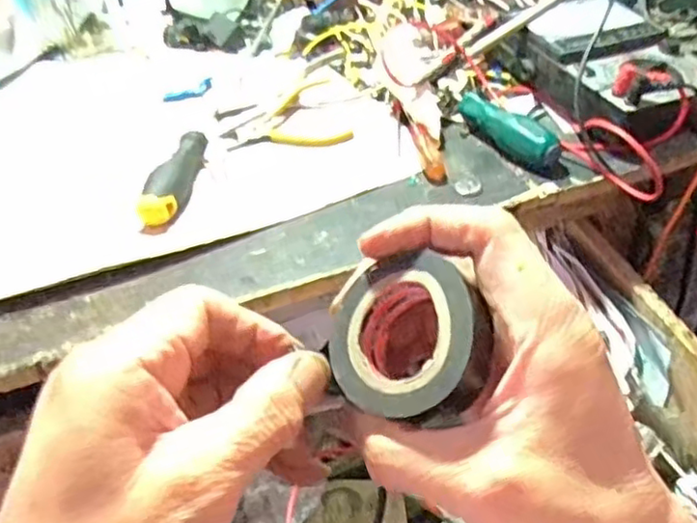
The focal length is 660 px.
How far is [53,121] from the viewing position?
0.579 metres

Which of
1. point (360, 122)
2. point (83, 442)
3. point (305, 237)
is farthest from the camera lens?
point (360, 122)

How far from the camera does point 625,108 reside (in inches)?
18.28

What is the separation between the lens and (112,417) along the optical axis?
0.604 feet

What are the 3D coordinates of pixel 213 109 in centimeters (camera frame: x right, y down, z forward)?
(-11.6, -13.1, 56.5)

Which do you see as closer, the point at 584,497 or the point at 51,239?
the point at 584,497

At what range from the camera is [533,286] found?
8.59 inches

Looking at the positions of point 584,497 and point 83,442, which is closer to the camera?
point 83,442

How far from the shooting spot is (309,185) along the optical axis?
492mm

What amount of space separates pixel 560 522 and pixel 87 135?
491 millimetres

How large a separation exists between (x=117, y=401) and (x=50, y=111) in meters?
0.488

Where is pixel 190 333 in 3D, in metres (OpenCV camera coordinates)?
(-0.052, 0.024, 0.214)

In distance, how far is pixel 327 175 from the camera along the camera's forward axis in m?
0.499

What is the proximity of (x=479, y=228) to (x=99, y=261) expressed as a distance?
0.969 feet

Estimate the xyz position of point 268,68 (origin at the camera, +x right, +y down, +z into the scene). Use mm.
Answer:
(-74, -180, 609)

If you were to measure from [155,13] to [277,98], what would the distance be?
0.237m

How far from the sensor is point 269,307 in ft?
1.360

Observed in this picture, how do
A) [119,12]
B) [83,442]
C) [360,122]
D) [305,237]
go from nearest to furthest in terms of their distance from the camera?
[83,442]
[305,237]
[360,122]
[119,12]

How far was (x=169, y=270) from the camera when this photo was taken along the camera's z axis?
0.427 meters

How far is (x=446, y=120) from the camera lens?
1.763ft

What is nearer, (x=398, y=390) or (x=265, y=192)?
(x=398, y=390)

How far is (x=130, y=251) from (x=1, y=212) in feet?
0.408
